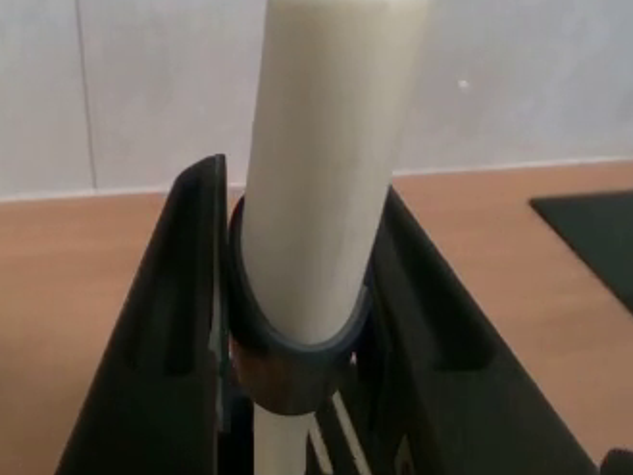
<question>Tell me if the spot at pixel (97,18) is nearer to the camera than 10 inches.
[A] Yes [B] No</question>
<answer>B</answer>
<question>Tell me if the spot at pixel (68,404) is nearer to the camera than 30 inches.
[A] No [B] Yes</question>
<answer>B</answer>
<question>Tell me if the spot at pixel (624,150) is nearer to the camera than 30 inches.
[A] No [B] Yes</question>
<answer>A</answer>
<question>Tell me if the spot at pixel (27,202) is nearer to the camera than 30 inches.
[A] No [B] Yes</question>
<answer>B</answer>
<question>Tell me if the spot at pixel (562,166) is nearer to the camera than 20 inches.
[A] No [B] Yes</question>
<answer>A</answer>
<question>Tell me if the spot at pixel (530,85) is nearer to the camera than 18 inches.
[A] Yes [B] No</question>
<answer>B</answer>
